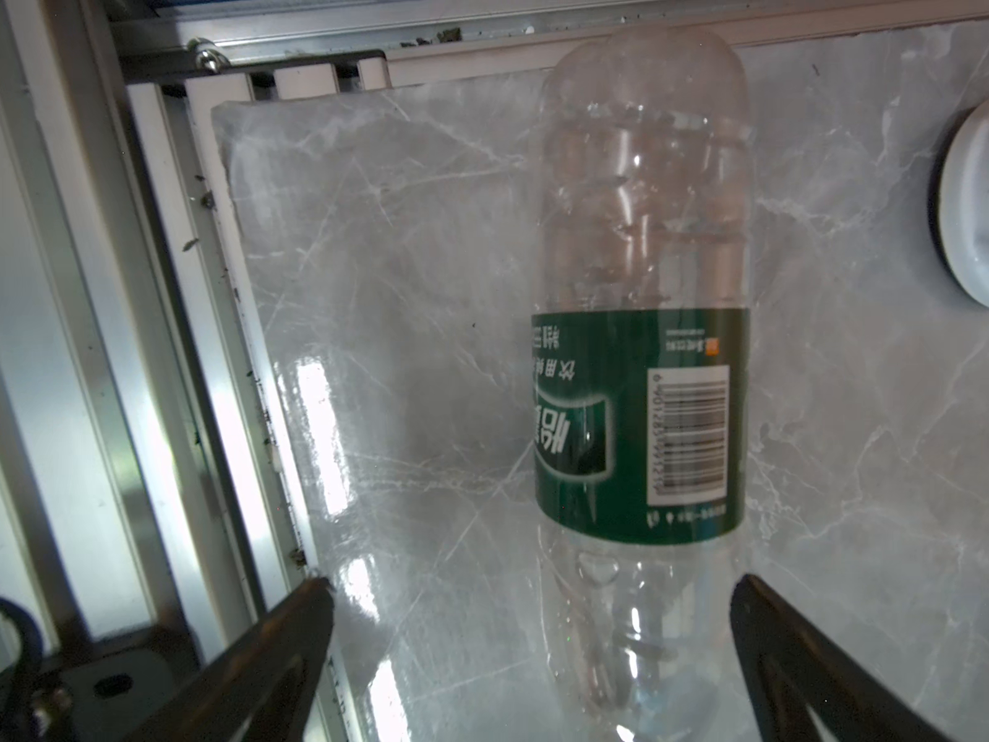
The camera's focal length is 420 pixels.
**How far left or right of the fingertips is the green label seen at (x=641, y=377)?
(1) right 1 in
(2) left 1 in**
1

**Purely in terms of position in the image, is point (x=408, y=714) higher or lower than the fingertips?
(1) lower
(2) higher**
1

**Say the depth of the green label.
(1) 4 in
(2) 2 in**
1

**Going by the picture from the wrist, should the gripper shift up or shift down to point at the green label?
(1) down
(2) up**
2

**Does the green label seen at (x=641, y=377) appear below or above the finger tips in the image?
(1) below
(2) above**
2

